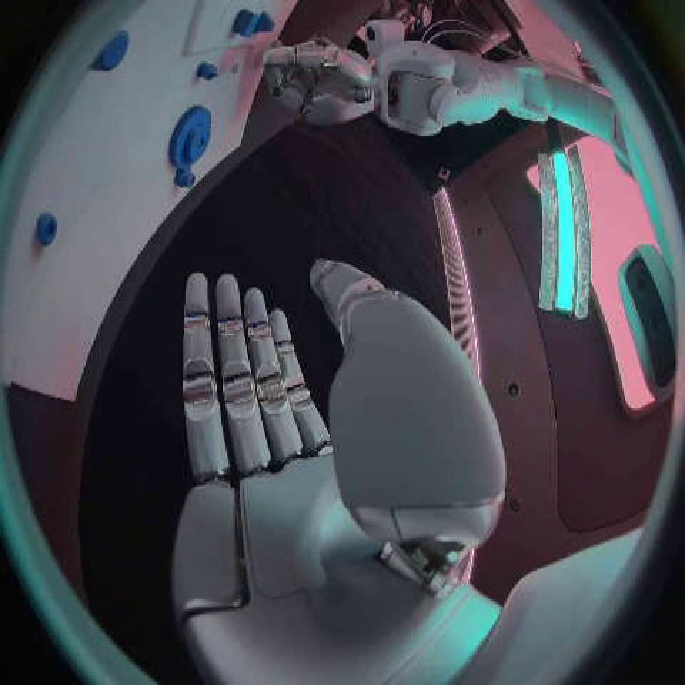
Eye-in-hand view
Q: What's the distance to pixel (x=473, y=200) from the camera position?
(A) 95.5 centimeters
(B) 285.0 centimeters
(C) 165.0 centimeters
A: (C) 165.0 centimeters
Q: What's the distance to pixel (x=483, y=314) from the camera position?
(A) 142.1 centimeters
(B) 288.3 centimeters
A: (A) 142.1 centimeters
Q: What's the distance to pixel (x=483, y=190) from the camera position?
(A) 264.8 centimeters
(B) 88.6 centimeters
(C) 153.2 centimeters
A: (C) 153.2 centimeters
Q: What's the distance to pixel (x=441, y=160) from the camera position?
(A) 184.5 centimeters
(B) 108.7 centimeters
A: (A) 184.5 centimeters
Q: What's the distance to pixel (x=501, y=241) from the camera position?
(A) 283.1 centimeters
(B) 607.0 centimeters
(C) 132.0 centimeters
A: (C) 132.0 centimeters
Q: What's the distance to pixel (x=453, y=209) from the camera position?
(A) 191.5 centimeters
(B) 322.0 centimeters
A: (A) 191.5 centimeters
